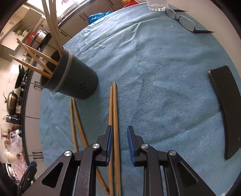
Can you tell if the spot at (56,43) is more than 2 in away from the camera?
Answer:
Yep
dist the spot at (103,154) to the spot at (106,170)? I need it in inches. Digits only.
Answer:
4.2
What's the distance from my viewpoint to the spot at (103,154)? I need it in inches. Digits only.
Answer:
2.9
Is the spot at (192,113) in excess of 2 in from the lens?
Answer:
Yep
